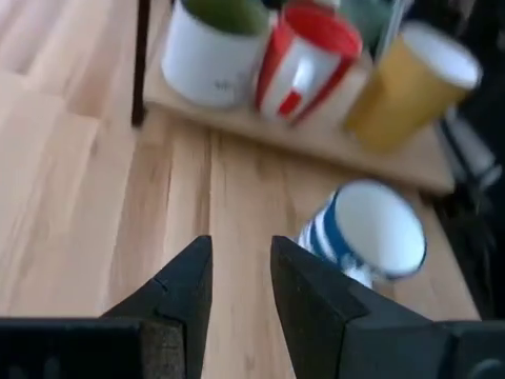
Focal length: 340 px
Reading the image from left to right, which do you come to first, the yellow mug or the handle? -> the handle
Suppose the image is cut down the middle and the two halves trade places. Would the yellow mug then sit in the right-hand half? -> no
